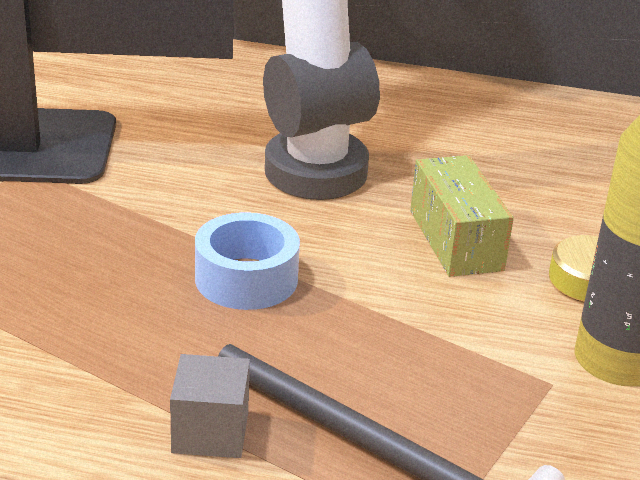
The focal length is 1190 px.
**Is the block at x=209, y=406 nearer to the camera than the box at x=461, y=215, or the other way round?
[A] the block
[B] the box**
[A] the block

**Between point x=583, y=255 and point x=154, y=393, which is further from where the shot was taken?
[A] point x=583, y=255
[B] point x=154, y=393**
[A] point x=583, y=255

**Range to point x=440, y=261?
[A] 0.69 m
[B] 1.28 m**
[B] 1.28 m

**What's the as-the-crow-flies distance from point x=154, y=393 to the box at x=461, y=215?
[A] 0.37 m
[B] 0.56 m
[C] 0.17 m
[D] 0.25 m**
[A] 0.37 m

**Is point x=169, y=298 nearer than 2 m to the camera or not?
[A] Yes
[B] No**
[A] Yes

